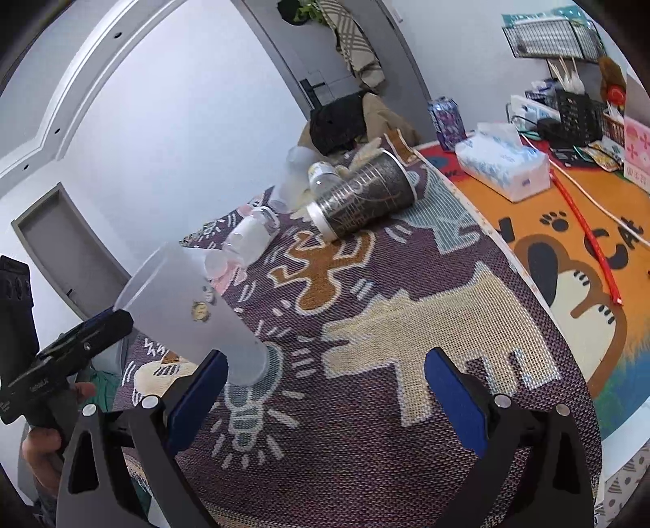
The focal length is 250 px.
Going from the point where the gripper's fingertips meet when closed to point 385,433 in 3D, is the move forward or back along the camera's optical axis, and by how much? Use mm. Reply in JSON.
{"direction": "forward", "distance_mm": 20}

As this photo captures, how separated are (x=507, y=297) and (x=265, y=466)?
24.7cm

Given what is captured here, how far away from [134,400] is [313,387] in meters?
0.357

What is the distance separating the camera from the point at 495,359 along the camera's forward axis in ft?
0.478

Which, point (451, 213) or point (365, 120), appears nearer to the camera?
point (451, 213)

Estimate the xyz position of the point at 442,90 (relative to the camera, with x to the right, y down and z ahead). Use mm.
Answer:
(741, -1189, 1109)

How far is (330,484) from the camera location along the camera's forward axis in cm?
13.5

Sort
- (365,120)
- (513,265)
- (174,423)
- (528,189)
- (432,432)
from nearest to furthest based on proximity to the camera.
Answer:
(174,423), (432,432), (513,265), (528,189), (365,120)

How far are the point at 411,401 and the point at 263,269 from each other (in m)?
0.312

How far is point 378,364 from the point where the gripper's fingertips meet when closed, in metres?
0.084

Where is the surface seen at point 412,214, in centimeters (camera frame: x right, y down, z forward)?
(12.1, -8.9, 32.4)

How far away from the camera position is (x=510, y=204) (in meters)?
0.254

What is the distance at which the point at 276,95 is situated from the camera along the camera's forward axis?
137.5 cm

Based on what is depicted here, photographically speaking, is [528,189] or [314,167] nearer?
[528,189]

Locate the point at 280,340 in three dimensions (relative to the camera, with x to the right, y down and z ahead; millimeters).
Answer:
(-49, 68, 265)

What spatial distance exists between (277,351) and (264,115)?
178.3 centimetres

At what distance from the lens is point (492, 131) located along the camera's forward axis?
0.800 ft

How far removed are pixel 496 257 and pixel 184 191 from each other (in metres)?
2.267

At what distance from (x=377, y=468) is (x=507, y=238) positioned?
0.853ft

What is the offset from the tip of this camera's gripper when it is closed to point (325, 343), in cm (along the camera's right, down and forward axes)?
(0.0, 2.7, 10.6)

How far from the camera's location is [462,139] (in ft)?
1.294

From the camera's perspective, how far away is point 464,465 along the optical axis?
0.348ft

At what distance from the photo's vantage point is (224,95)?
4.389ft

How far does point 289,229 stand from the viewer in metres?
0.471

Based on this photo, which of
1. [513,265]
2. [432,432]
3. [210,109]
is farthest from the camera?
[210,109]

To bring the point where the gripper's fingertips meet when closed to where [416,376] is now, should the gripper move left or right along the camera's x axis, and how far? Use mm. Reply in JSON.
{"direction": "right", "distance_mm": 69}

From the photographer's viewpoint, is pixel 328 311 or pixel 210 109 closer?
pixel 328 311
